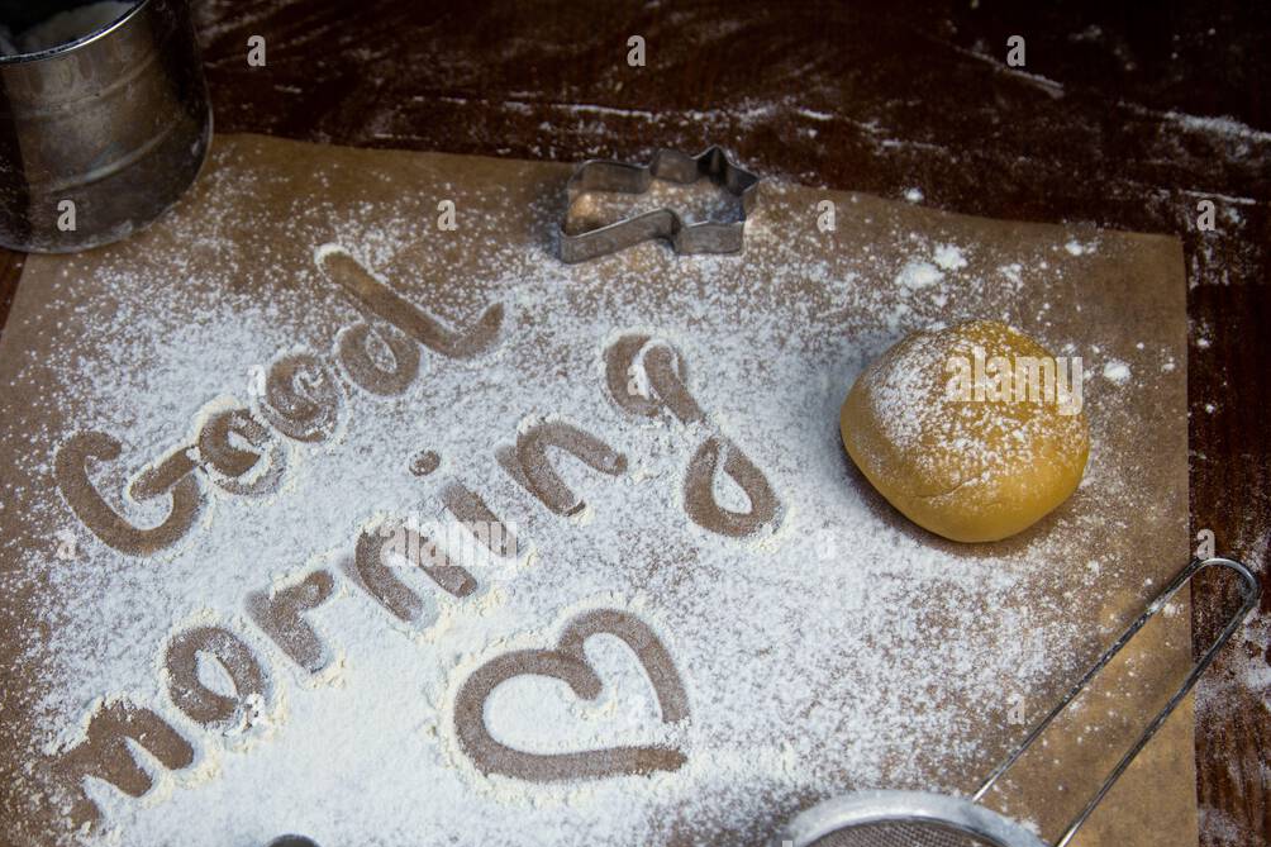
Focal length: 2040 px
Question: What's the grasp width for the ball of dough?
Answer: about 6.6 cm

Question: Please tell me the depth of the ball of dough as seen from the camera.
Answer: about 54.5 cm

